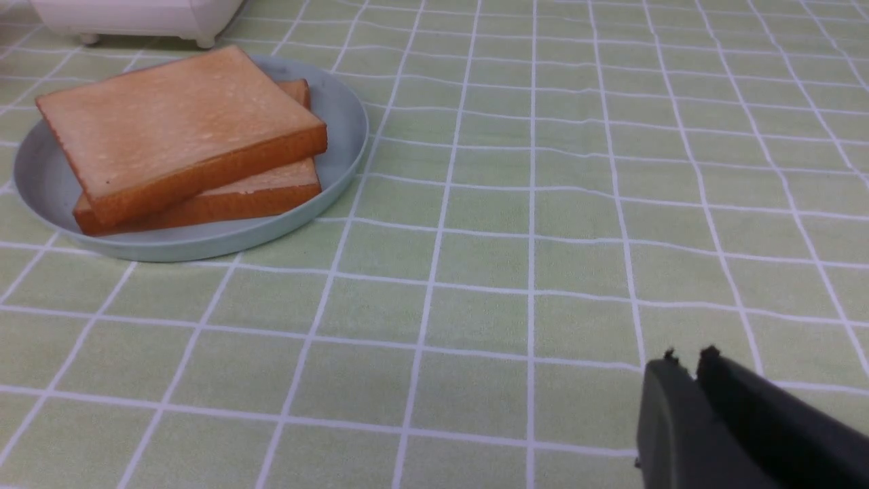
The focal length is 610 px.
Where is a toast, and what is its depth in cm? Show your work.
Pixel: (170, 130)
Endpoints: (70, 164), (281, 89)
Apparent span = √((281 - 70)² + (164 - 89)²) = 224 px
Physical span ≈ 11.5 cm
Distance = focal length × physical span / apparent span = 610 × 11.5 / 224 = 31.3 cm
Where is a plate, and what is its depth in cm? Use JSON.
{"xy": [43, 178], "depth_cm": 33.9}
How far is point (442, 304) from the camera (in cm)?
28.6
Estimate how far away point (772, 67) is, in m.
0.451
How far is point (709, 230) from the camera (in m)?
0.322
